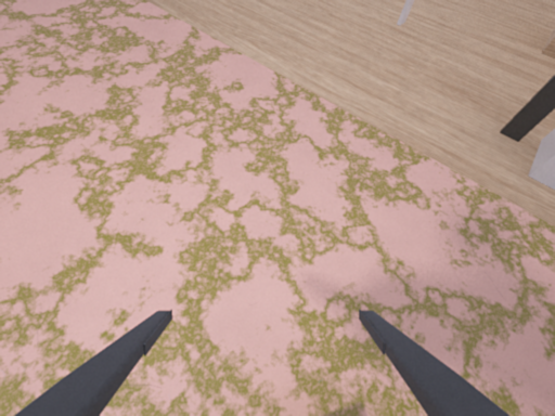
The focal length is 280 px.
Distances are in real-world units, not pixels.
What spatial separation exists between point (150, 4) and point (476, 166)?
154.8cm

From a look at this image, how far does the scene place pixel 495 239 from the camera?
13.85 inches

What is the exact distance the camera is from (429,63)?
194.5 centimetres

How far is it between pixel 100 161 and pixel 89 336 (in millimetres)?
216

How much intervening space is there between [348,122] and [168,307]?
1.197 feet

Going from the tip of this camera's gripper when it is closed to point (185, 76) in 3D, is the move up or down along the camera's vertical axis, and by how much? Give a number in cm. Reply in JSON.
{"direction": "up", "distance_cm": 27.4}

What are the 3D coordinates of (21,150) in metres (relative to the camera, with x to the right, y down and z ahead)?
(-0.333, -0.075, 0.365)

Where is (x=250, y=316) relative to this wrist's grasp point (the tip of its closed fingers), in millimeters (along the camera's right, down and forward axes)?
(-21, 58, 147)

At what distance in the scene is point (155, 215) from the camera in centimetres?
33.0

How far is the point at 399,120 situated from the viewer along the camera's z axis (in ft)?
5.177

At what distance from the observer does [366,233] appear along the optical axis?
1.119 feet

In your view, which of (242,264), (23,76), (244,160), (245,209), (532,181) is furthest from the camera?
(532,181)

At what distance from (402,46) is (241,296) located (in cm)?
236.7

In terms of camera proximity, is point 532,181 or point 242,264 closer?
point 242,264

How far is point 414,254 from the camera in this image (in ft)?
1.087

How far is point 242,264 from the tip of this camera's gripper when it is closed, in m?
0.178

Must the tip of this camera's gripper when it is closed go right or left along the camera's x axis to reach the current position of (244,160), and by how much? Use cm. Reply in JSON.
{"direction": "left", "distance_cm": 4.1}

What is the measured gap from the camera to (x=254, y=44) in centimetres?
188.2

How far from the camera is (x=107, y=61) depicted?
0.483 metres

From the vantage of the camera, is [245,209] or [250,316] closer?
[250,316]

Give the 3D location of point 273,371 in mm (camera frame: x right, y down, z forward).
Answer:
(-3, 148, 254)

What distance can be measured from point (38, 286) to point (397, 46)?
242.8 cm

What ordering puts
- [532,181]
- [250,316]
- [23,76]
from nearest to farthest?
1. [250,316]
2. [23,76]
3. [532,181]

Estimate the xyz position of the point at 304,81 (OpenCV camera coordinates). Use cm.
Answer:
(16.1, -76.5, 170.3)

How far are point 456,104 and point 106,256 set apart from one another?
2.018 m

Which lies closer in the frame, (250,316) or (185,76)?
(250,316)

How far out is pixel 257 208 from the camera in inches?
13.66
